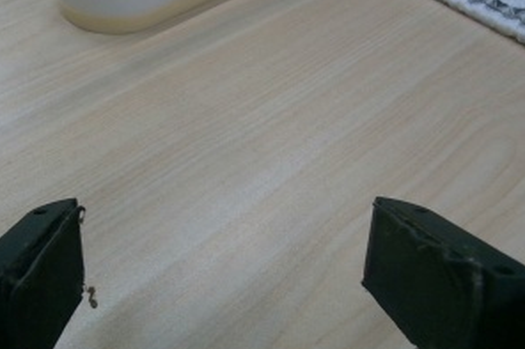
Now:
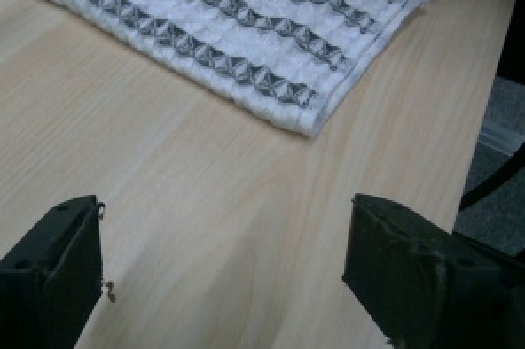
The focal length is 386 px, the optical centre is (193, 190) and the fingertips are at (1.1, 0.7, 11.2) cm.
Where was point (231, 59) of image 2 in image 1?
[513, 9]
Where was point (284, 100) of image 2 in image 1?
out of view
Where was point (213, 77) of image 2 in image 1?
[500, 18]
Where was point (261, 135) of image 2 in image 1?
out of view
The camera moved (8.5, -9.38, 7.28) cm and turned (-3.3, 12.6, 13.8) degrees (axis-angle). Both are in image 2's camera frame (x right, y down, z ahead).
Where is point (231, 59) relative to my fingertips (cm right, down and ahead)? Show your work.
In image 1: (513, 9)
Lens distortion: small
Without the rotation = (513, 9) rotated by (3.3, -12.6, -13.8) degrees = (351, -49)
Disparity in x = 351 − 231 = 120 px
Pixels from centre = 351 − 193 = 158 px
Depth = (focal length × move right − pixels from centre × move ahead) / disparity = (386 × 8.5 − 158 × 7.28) / 120 = (3281 − 1150.24) / 120 = 2130.76 / 120 = 17.8 cm
Right of the camera = (x − centre x) × depth / focal length = (231 − 193) × 17.8 / 386 = 1.8 cm
Down from the camera = (y − centre y) × depth / focal length = (59 − 190) × 17.8 / 386 = -6.0 cm
Offset = (right, down, depth) − fingertips = (1.8, -6.0, 17.8) − (1.1, 0.7, 11.2) = (0.7, -6.7, 6.6) cm
Between the fingers? no
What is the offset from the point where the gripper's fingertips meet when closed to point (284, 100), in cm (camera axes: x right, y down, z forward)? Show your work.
In image 1: out of view, so can't triangulate
Estimated depth ≈ 15.9 cm
Right of the camera = (x − centre x) × depth / focal length = (284 − 193) × 15.9 / 386 = 3.7 cm
Down from the camera = (y − centre y) × depth / focal length = (100 − 190) × 15.9 / 386 = -3.7 cm
Offset = (right, down, depth) − fingertips = (3.7, -3.7, 15.9) − (1.1, 0.7, 11.2) = (2.6, -4.4, 4.7) cm
Between the fingers? no
